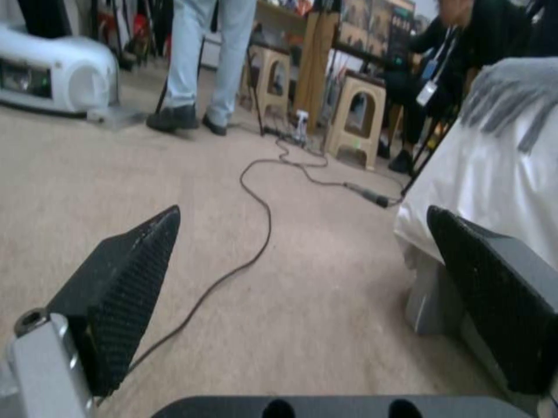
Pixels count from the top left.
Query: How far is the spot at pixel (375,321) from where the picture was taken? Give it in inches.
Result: 29.4 in or so.
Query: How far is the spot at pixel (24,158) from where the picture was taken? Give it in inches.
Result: 32.8 in or so.
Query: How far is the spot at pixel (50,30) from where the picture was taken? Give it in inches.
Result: 49.4 in or so.
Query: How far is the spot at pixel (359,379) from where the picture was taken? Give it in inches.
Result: 23.2 in or so.
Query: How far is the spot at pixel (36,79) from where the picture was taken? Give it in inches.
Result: 45.8 in or so.
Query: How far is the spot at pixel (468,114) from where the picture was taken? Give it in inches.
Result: 26.2 in or so.
